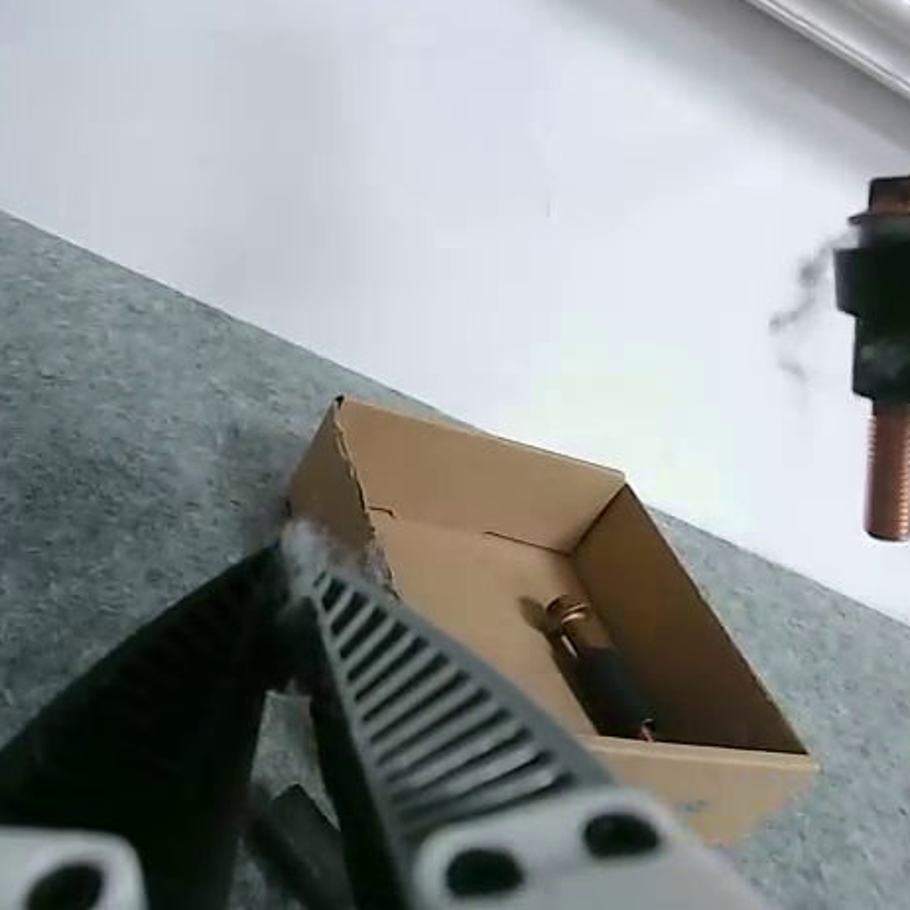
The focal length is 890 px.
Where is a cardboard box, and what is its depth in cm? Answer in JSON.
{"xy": [487, 526], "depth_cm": 40.4}
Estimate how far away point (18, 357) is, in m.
0.36
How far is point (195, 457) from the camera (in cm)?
36.0
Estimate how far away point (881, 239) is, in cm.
16.9
